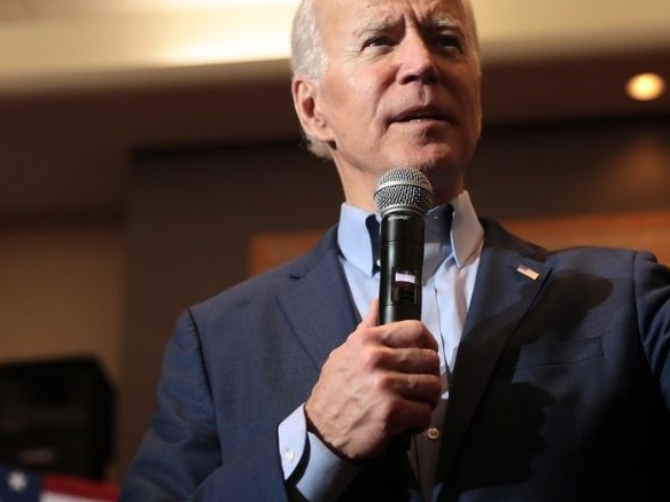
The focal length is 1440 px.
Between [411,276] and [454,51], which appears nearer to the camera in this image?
[411,276]

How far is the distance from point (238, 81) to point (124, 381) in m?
1.15

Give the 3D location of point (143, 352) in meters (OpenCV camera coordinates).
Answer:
(-0.69, 0.37, 5.22)

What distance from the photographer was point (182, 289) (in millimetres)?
5331

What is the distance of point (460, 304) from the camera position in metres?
1.61

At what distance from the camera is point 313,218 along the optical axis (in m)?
5.40

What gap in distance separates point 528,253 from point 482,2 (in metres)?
3.53

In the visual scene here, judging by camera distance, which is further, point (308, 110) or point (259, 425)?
point (308, 110)

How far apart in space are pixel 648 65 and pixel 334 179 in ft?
4.03

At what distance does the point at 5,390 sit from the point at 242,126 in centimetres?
133

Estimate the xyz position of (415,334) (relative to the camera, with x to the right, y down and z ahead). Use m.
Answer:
(0.07, 0.08, 1.30)

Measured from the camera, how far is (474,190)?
537cm

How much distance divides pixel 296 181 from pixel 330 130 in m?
3.62

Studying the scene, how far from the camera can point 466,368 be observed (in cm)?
145

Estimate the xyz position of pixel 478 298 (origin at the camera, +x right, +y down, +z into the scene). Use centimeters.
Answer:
(16, 5, 155)

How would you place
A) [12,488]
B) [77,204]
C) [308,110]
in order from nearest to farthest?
[308,110], [12,488], [77,204]

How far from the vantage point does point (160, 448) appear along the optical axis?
160cm

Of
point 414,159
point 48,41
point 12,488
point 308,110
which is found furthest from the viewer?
point 48,41

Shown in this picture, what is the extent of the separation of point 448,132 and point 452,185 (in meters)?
0.06

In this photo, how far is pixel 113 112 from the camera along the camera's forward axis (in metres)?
5.35

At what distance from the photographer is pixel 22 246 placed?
6.35 m

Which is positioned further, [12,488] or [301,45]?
[12,488]

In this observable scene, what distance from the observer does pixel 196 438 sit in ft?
5.21
